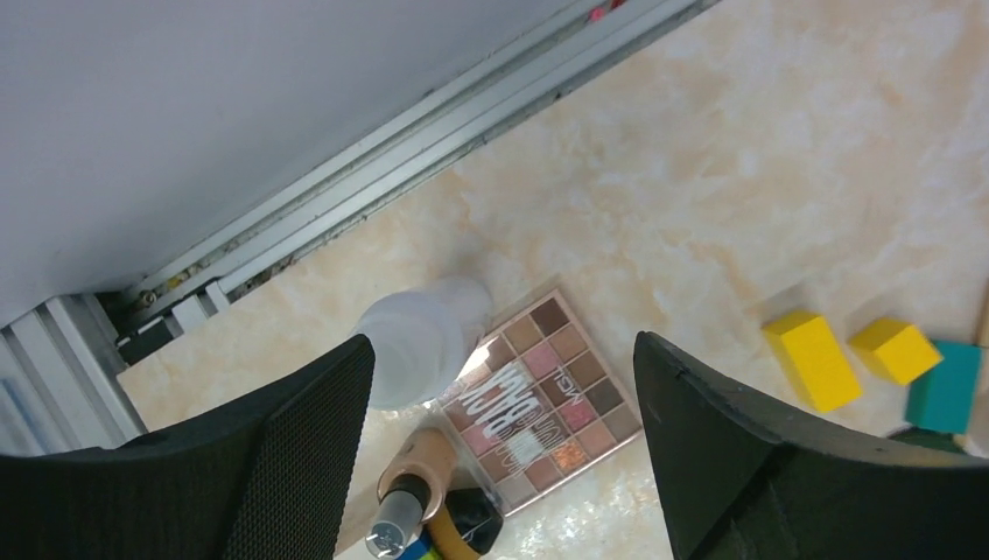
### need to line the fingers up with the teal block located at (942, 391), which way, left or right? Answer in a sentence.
To grasp the teal block located at (942, 391), the jaws have to slide right.

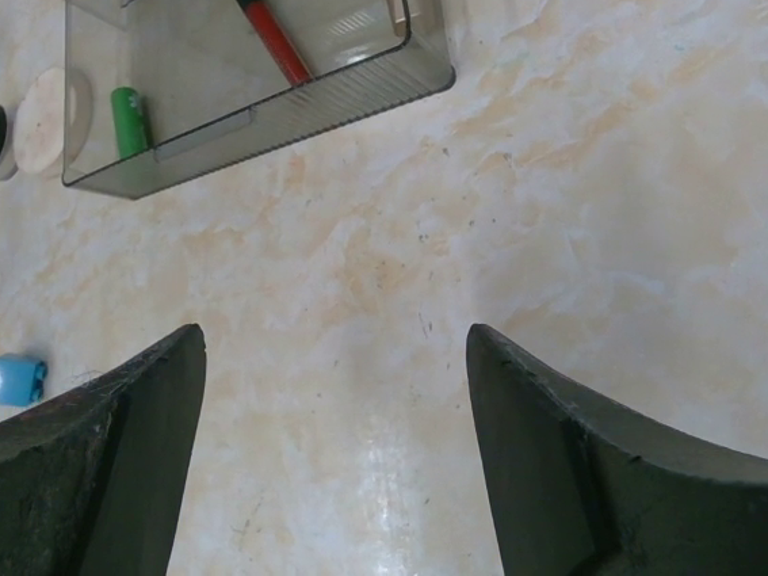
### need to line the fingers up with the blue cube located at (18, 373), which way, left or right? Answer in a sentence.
To grasp the blue cube located at (18, 373), the jaws have to slide left.

